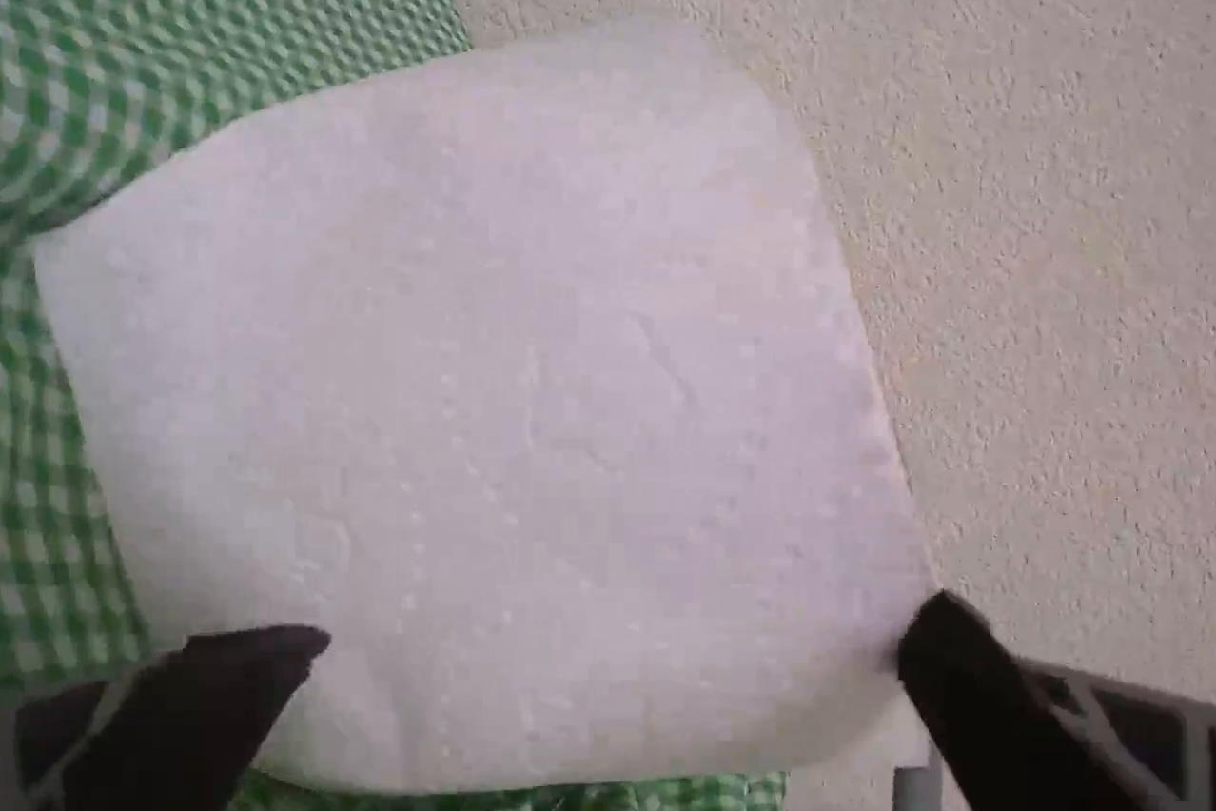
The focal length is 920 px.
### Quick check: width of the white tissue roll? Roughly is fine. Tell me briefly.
4 in, roughly.

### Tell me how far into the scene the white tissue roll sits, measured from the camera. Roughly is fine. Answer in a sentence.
It's roughly 5 in from the lens.

